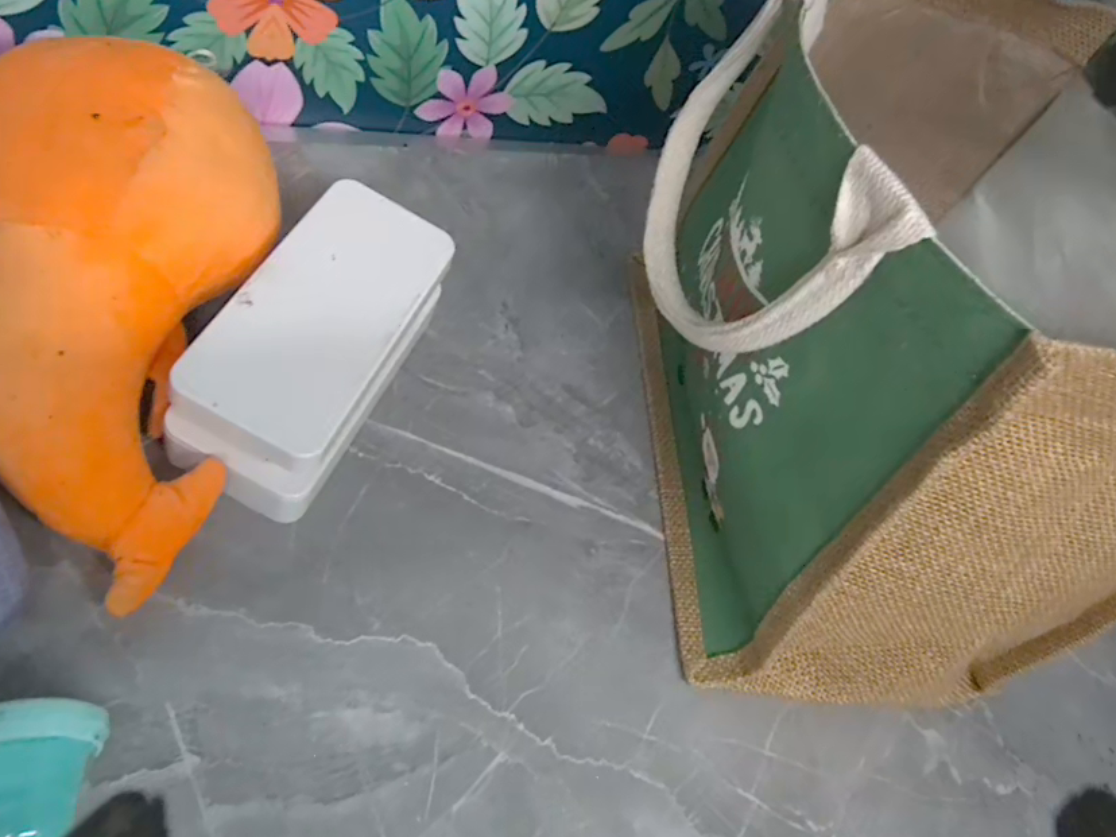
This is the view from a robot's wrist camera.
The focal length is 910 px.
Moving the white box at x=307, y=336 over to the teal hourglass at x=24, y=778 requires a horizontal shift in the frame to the left.
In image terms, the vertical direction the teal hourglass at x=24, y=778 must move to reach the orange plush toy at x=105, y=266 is up.
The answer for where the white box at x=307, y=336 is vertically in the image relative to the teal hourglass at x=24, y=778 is up.
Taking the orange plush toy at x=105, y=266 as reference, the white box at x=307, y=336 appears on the right side in the photo.
